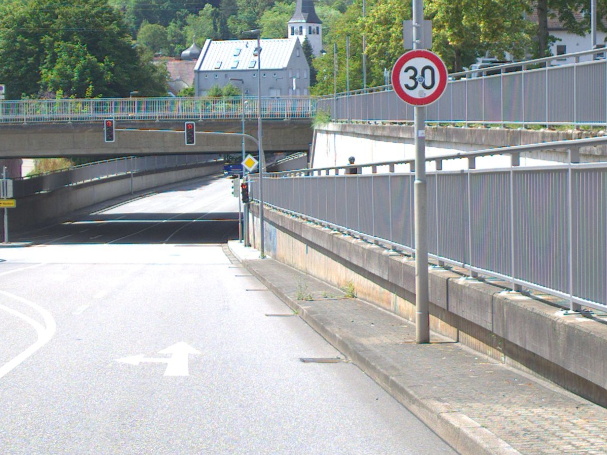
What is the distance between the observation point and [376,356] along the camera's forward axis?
1840cm

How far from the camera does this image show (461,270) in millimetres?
20351

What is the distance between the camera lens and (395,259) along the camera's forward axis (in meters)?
25.8

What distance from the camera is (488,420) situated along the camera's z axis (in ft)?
39.1

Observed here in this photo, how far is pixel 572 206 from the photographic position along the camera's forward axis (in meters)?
13.9

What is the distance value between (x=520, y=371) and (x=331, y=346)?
18.2 feet

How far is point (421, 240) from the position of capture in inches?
936

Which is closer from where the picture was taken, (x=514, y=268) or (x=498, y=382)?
(x=498, y=382)

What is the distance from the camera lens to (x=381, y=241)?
1144 inches

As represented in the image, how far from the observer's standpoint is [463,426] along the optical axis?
1183cm

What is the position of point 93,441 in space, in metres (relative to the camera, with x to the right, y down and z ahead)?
(-1.41, 1.42, 11.94)

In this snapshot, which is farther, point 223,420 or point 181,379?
point 181,379

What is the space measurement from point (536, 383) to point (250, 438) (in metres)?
3.22

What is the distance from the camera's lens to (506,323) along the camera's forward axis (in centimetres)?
1613

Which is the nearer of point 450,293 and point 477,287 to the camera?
point 477,287

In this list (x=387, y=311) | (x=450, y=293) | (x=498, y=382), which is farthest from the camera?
(x=387, y=311)

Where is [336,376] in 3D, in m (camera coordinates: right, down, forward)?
(0.31, 1.41, 16.95)

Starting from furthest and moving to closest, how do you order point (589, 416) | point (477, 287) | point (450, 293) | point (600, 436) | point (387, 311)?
point (387, 311), point (450, 293), point (477, 287), point (589, 416), point (600, 436)

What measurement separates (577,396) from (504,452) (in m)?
3.07

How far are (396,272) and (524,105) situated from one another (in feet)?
38.0

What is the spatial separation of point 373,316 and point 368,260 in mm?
7137

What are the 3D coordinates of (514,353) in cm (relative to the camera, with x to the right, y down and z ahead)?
(190, 113, 1613)

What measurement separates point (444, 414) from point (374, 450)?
4.44ft
